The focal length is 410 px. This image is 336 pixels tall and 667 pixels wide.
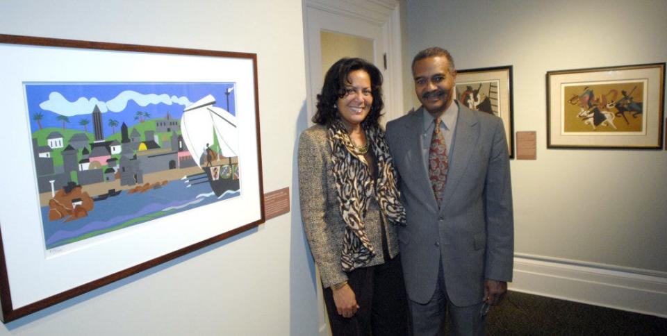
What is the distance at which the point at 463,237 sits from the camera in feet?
5.53

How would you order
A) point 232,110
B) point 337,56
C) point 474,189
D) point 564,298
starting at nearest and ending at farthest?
point 232,110
point 474,189
point 337,56
point 564,298

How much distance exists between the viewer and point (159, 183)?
1.10 meters

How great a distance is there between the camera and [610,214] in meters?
2.79

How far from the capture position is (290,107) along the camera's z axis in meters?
1.62

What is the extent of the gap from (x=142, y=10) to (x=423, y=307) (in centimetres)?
153

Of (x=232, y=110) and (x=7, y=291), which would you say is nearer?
(x=7, y=291)

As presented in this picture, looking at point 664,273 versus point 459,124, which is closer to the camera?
point 459,124

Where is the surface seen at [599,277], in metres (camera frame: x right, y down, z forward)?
(1.85, 0.76, 2.85)

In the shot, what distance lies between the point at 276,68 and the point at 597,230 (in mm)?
2565

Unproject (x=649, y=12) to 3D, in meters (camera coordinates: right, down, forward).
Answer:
(1.95, -0.96, 2.53)

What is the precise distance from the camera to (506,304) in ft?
9.61

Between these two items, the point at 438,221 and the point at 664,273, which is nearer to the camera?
the point at 438,221

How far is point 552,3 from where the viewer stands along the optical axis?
9.21 feet

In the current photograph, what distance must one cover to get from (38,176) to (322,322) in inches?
68.2

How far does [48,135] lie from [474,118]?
1478 mm

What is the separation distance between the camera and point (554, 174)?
9.66 feet

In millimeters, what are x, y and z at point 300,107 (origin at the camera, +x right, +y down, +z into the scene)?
(-135, -246, 1680)

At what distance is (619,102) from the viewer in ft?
8.73

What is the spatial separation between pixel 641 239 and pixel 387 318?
2.07m

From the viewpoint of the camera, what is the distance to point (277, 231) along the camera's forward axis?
1.57 metres

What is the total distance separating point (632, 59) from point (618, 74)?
0.11 meters

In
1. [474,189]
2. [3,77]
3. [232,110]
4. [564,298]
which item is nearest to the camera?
[3,77]
